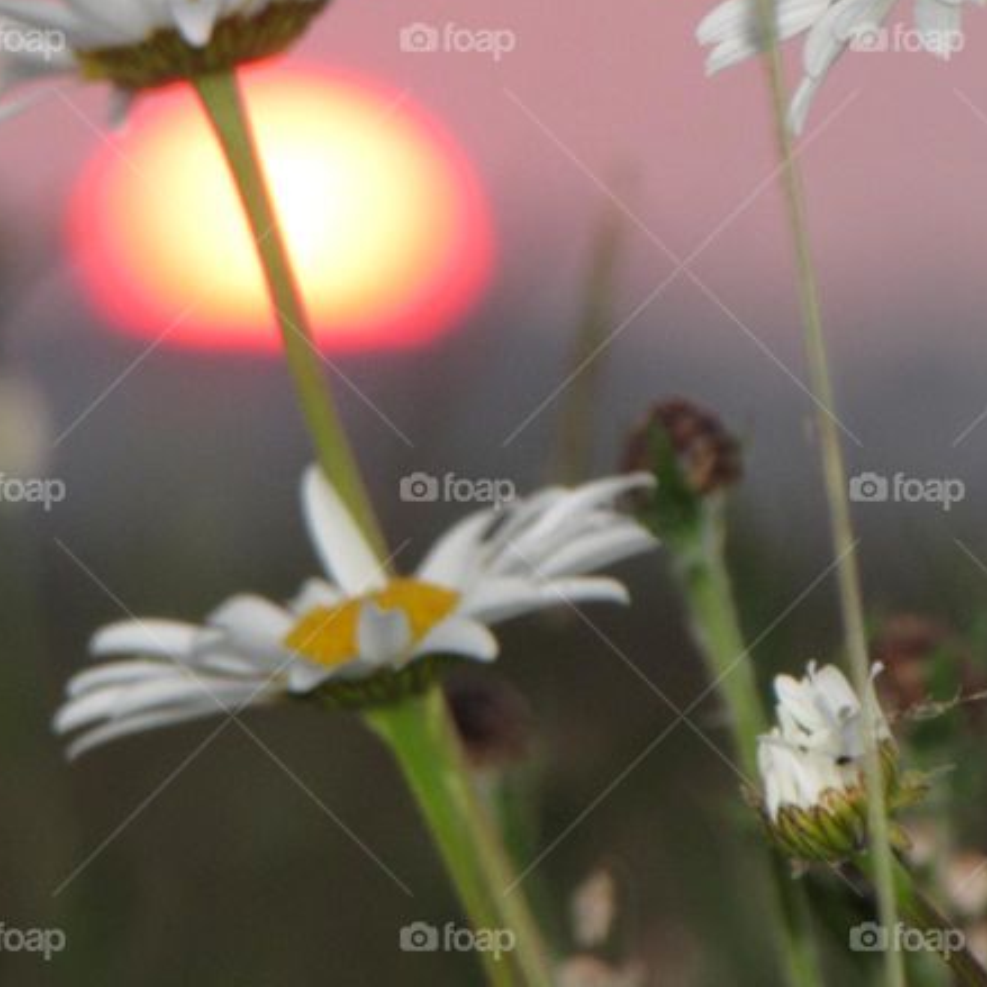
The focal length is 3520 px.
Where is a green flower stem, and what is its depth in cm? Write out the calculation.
Position in the image: (286, 297)
Edge pixels: (214, 73), (381, 554)
Span in the image = √((381 - 214)² + (554 - 73)²) = 509 px
Real span ≈ 3.3 cm
Distance = focal length × real span / span in the image = 3520 × 3.3 / 509 = 22.8 cm
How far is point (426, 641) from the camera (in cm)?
22.8
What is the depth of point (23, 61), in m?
0.25
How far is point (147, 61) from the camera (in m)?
0.25
